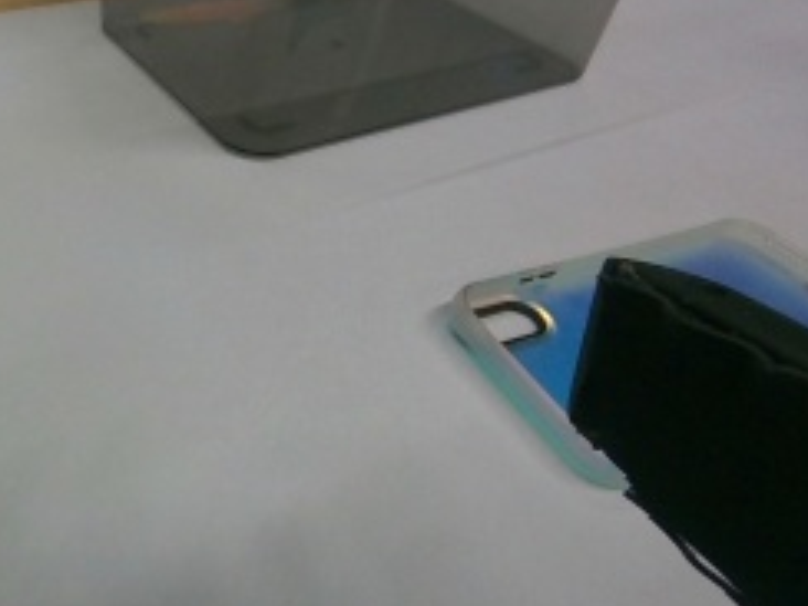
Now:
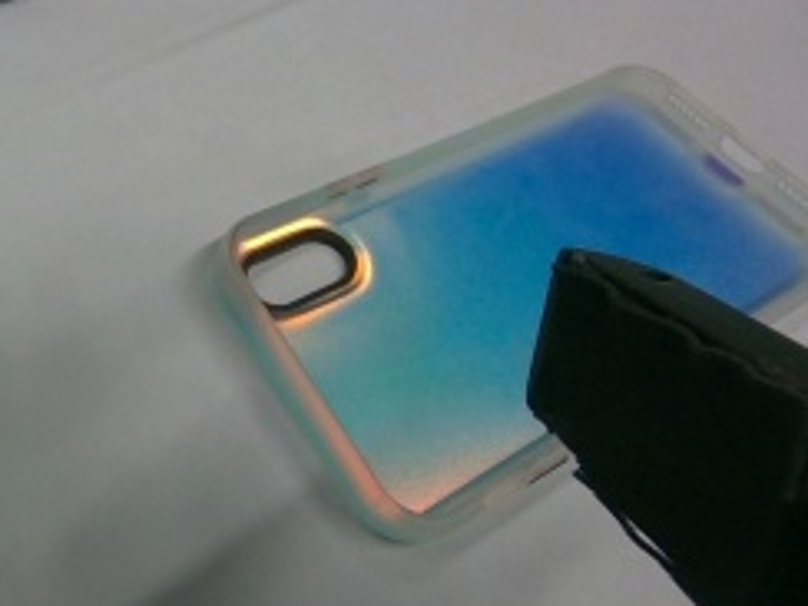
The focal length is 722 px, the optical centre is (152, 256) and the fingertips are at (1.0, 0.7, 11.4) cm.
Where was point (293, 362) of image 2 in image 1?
[522, 369]
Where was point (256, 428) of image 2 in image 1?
[492, 416]
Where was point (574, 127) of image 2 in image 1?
[695, 256]
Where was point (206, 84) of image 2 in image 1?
[421, 213]
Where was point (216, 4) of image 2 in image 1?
[419, 168]
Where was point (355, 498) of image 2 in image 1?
[569, 454]
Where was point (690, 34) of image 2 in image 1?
[779, 206]
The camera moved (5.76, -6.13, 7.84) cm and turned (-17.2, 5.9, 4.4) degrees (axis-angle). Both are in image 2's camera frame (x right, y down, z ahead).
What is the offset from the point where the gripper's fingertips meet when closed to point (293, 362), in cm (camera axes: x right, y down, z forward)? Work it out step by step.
Match in image 1: (522, 369)
Lens distortion: small
With the camera's turn undone = (522, 369) rotated by (17.2, -5.9, -4.4) degrees = (432, 126)
Parallax in y = 126 - 362 = -236 px
Pixels from centre = 126 - 256 = -130 px
Depth = (focal length * move down - pixels from centre * move ahead) / parallax = (722 * (-6.13) - (-130) * 7.84) / (-236) = (-4425.86 - (-1019.2)) / (-236) = -3406.66 / (-236) = 14.4 cm
Right of the camera = (x - centre x) * depth / focal length = (293 - 152) * 14.4 / 722 = 2.8 cm
Down from the camera = (y - centre y) * depth / focal length = (362 - 256) * 14.4 / 722 = 2.1 cm
Offset = (right, down, depth) - fingertips = (2.8, 2.1, 14.4) - (1.0, 0.7, 11.4) = (1.8, 1.4, 3.0) cm
Between the fingers? no
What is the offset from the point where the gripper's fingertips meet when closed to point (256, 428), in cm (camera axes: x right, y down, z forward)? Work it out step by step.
Match in image 1: (492, 416)
Lens distortion: small
With the camera's turn undone = (492, 416) rotated by (17.2, -5.9, -4.4) degrees = (403, 172)
Parallax in y = 172 - 428 = -256 px
Pixels from centre = 172 - 256 = -84 px
Depth = (focal length * move down - pixels from centre * move ahead) / parallax = (722 * (-6.13) - (-84) * 7.84) / (-256) = (-4425.86 - (-658.56)) / (-256) = -3767.3 / (-256) = 14.7 cm
Right of the camera = (x - centre x) * depth / focal length = (256 - 152) * 14.7 / 722 = 2.1 cm
Down from the camera = (y - centre y) * depth / focal length = (428 - 256) * 14.7 / 722 = 3.5 cm
Offset = (right, down, depth) - fingertips = (2.1, 3.5, 14.7) - (1.0, 0.7, 11.4) = (1.1, 2.8, 3.3) cm
Between the fingers? no
